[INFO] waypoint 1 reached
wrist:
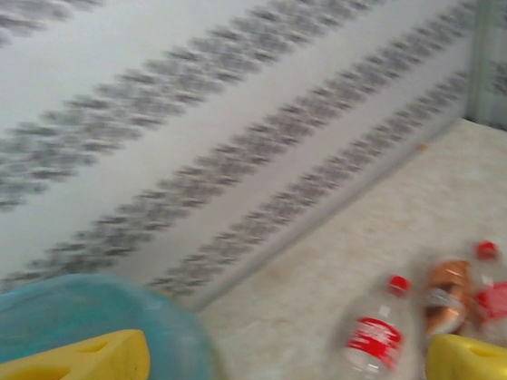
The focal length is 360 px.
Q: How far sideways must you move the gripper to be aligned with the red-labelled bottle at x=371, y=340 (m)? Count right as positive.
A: 0.102
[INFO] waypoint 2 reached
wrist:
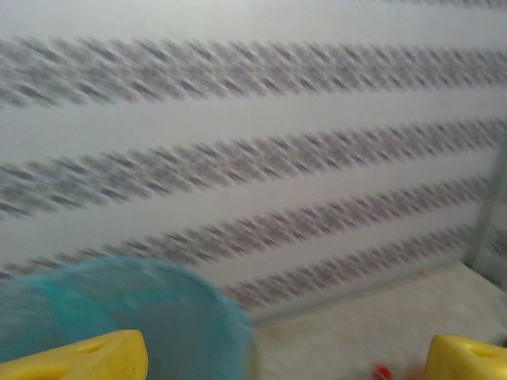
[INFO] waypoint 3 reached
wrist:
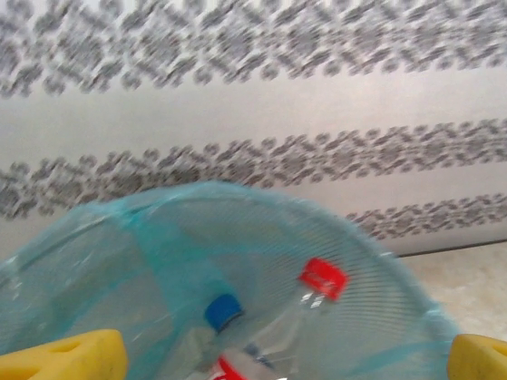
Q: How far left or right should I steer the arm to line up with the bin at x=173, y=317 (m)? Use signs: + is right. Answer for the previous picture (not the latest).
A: -0.130
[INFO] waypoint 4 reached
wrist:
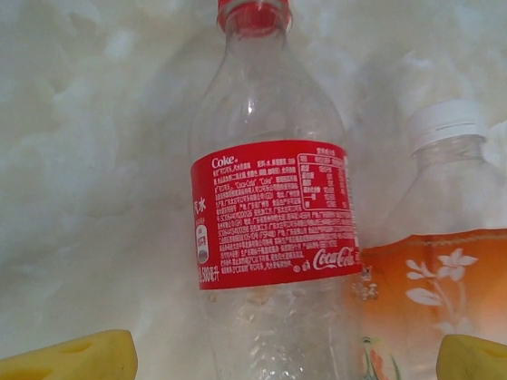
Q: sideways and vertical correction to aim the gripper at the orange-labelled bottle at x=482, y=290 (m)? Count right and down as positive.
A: (0.058, -0.007)
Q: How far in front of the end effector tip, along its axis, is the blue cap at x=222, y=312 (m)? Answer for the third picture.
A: 0.169
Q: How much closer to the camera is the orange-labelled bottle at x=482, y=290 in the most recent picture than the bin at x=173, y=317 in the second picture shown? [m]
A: 0.303
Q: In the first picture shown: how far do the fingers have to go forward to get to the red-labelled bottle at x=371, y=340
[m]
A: 0.252
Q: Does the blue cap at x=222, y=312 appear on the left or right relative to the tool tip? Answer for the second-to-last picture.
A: left
